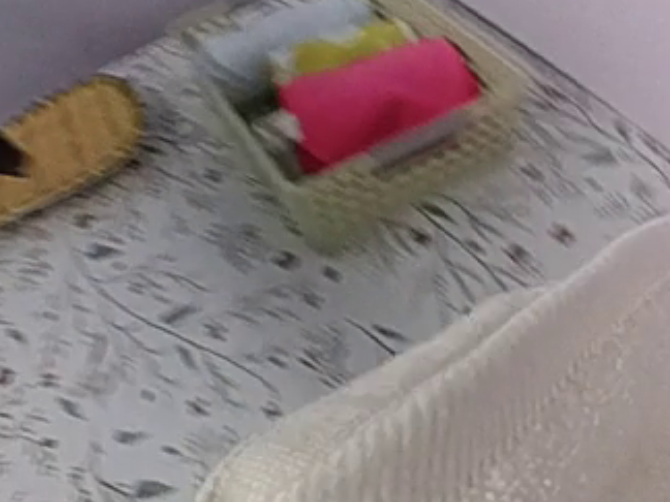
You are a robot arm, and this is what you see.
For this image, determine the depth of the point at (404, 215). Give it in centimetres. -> Roughly 55.5 cm
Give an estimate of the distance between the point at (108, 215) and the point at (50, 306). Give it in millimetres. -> Roughly 102 mm
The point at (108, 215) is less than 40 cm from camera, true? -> No
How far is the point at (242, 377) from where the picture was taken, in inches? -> Roughly 19.1 in
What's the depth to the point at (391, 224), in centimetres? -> Roughly 55.1 cm
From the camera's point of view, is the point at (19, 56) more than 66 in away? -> No
